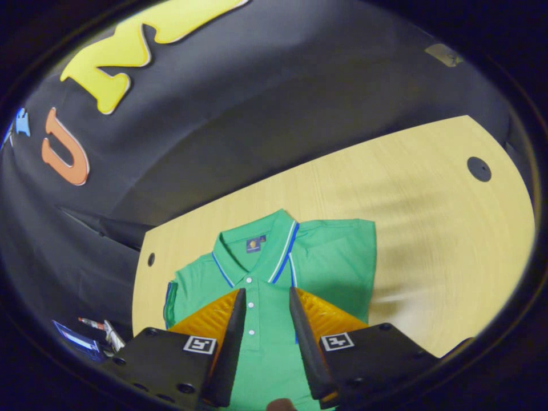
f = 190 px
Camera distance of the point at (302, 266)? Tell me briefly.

It's 9 inches away.

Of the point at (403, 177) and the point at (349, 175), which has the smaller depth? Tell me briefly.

Closer: the point at (403, 177)

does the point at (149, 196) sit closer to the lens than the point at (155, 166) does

Nope.

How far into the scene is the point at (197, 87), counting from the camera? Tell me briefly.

Depth: 8 inches.

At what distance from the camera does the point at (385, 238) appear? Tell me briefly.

That's 8 inches.

